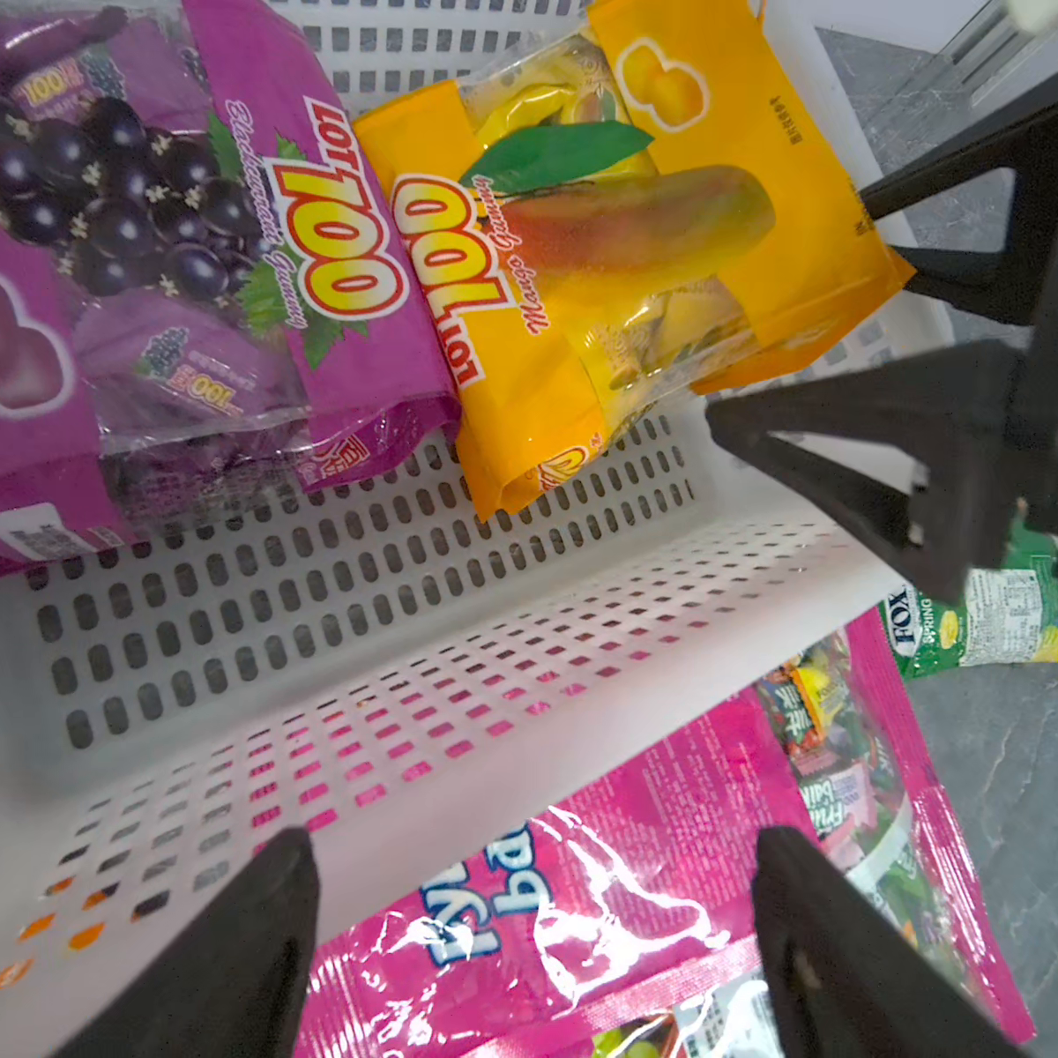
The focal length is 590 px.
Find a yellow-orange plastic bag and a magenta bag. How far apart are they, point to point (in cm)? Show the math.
Yellow-orange plastic bag: pixel (647, 248), depth ≈ 19.7 cm
Magenta bag: pixel (83, 310), depth ≈ 15.0 cm
Gap across the image ≈ 15.7 cm
Depth gap = 19.7 − 15.0 = 4.7 cm
Total distance = √(gap across the image² + depth gap²) = √(15.7² + 4.7²) = 16.4 cm
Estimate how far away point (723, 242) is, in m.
0.198
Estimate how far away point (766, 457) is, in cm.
16.1
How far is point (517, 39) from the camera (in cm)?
26.0
